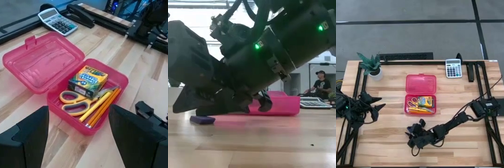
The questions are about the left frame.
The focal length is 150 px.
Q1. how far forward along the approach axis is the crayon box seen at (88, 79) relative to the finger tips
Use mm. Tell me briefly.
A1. Approximately 281mm.

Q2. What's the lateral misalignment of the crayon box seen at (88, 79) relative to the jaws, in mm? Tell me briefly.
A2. From here, 49mm to the right.

